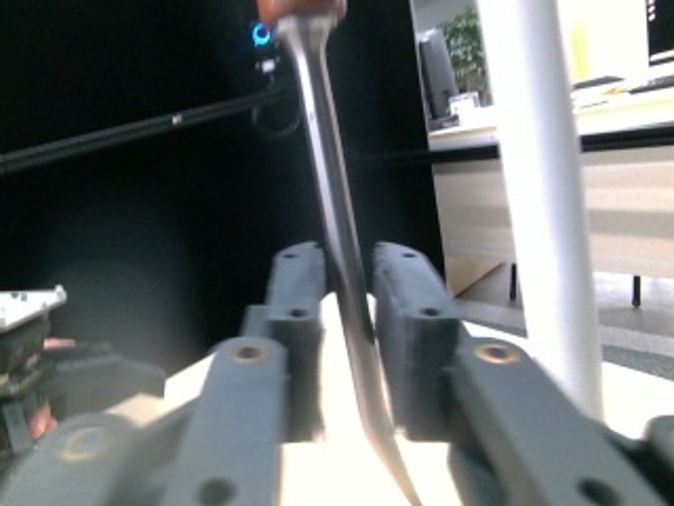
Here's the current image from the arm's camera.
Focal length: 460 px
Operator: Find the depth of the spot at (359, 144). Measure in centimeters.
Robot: It's roughly 151.9 cm from the lens.
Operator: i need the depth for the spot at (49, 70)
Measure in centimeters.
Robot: Its depth is about 114.4 cm.
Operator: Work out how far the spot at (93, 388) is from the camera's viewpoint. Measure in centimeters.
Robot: Its depth is about 33.8 cm.
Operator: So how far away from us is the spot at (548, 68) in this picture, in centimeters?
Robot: That's 11.6 cm.
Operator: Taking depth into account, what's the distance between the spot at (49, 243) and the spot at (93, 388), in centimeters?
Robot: ~103.5 cm
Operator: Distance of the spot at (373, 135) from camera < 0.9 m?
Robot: no
